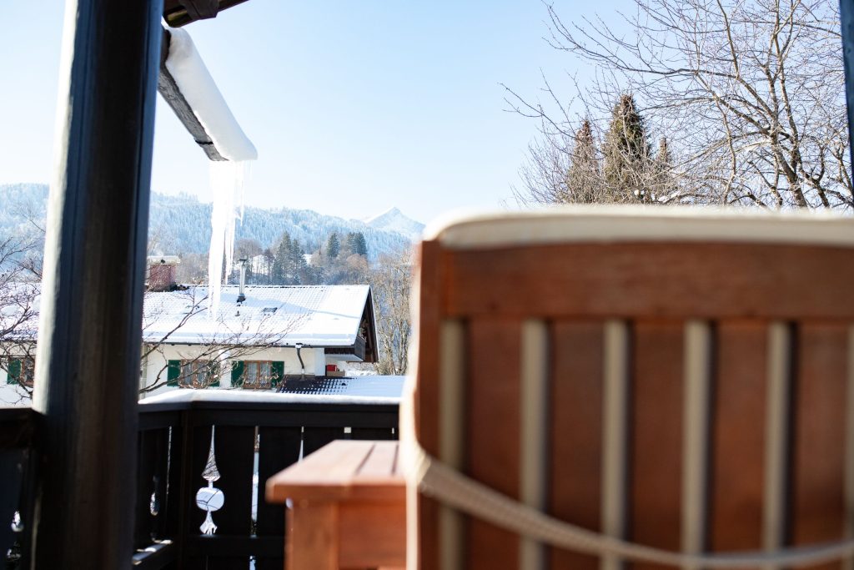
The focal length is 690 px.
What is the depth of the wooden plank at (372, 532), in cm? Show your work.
Edge pixels: (373, 503), (373, 569)
Actual size ≈ 8.1 cm
Size in the image = 569 − 503 = 66 px
Distance from the camera = focal length × actual size ÷ size in the image = 690 × 8.1 ÷ 66 = 84.7 cm
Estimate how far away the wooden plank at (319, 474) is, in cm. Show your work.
Edge pixels: (266, 484), (367, 455)
Actual size ≈ 12.5 cm
Size in the image = √((367 − 266)² + (484 − 455)²) = 105 px
Distance from the camera = focal length × actual size ÷ size in the image = 690 × 12.5 ÷ 105 = 82.1 cm
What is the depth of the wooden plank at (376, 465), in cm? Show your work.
Edge pixels: (356, 475), (402, 475)
Actual size ≈ 6.1 cm
Size in the image = 402 − 356 = 46 px
Distance from the camera = focal length × actual size ÷ size in the image = 690 × 6.1 ÷ 46 = 91.5 cm
